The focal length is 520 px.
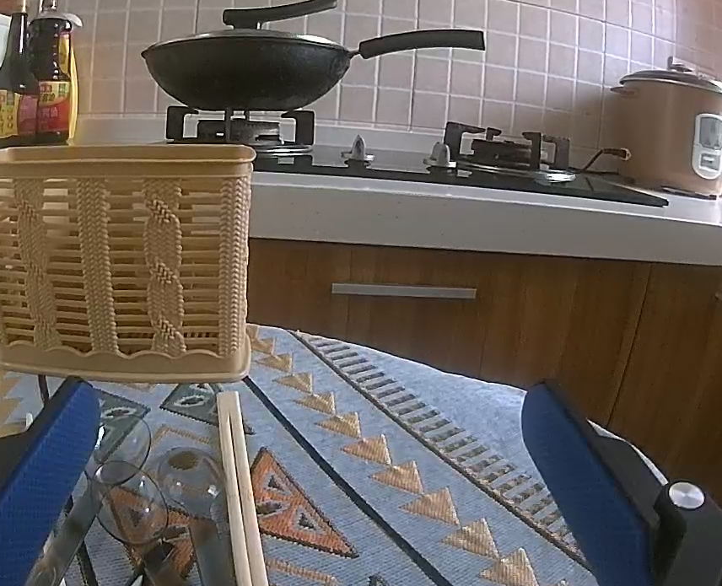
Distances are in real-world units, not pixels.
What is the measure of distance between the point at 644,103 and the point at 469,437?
2.959 feet

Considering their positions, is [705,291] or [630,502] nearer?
[630,502]

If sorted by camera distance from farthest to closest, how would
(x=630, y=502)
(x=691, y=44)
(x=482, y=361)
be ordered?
(x=691, y=44) → (x=482, y=361) → (x=630, y=502)

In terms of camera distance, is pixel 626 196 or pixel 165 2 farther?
pixel 165 2

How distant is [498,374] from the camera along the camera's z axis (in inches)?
21.74

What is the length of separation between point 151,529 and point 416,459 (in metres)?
0.143

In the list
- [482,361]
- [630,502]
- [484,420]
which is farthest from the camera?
[482,361]

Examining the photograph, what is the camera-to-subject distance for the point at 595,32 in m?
0.969

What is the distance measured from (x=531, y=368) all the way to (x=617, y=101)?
30.02 inches

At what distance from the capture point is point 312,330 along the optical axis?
0.506 metres

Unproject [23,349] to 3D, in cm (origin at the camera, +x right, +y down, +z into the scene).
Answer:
(-22.3, 4.3, 29.2)

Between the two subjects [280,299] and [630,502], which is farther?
[280,299]

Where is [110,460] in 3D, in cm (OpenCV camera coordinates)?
(-12.8, 9.1, 23.9)

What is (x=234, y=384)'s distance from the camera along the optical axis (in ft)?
1.068

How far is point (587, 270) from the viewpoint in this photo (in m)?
0.515

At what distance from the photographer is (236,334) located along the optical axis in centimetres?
32.1

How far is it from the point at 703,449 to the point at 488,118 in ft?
2.486

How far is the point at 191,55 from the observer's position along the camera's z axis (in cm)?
57.5

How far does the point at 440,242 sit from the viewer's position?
0.474 meters

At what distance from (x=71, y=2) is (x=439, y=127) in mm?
830

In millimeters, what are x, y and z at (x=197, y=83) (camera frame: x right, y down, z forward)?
(-211, -272, 613)

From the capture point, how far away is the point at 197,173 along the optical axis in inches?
10.73

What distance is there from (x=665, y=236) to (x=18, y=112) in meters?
0.941
